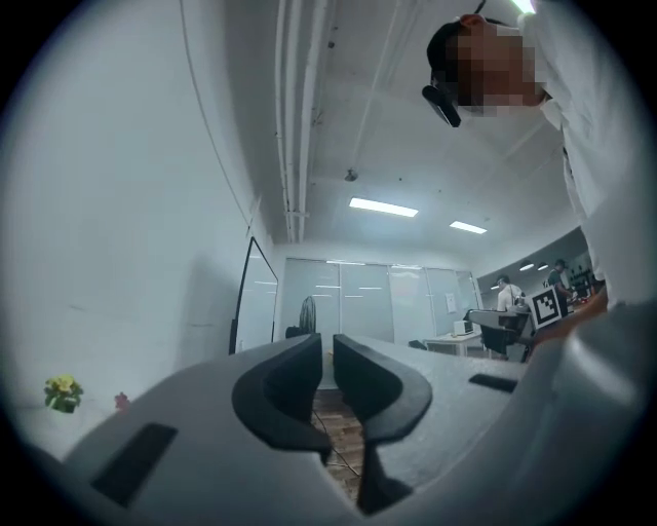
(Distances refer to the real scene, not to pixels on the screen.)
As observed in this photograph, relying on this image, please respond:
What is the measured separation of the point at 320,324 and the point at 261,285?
5.742 ft

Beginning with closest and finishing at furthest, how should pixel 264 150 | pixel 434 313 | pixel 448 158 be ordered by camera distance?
pixel 264 150 → pixel 448 158 → pixel 434 313

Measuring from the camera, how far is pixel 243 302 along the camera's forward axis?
95.0cm

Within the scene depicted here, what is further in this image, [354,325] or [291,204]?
[354,325]

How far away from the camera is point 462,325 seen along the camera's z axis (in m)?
2.418

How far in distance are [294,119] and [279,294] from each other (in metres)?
2.660

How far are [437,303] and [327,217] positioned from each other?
11.263 ft

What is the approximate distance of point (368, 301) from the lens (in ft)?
9.977

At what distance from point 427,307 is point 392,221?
2.368m

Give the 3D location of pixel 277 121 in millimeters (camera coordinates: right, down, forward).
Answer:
(-452, -1271, 1094)

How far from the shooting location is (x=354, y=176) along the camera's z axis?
6.064ft

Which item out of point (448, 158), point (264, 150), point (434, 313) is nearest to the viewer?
point (264, 150)

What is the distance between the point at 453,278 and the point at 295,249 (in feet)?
14.067

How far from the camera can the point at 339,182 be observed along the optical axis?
293.0cm

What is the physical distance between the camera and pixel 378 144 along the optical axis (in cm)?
223.4

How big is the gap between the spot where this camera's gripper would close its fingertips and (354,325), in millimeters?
3002

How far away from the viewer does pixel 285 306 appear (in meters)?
2.783

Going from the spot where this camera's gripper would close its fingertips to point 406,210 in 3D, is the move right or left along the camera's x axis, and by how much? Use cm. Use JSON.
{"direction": "right", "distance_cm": 134.5}

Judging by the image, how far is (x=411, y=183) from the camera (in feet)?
9.561

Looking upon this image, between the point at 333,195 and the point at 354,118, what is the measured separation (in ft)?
5.293

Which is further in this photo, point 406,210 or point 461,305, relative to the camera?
point 461,305

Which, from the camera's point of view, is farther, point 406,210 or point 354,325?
point 354,325

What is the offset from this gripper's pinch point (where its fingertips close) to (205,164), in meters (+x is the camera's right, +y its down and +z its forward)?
(-0.794, -0.675, 0.642)

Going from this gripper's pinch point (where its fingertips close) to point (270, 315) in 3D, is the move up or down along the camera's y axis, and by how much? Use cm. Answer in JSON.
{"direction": "down", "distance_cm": 62.7}

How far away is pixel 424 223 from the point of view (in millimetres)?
4003

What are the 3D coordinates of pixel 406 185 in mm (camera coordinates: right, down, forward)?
(1717, -1644, 2971)

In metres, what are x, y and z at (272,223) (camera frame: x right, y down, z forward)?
(-1.087, -0.741, 2.934)
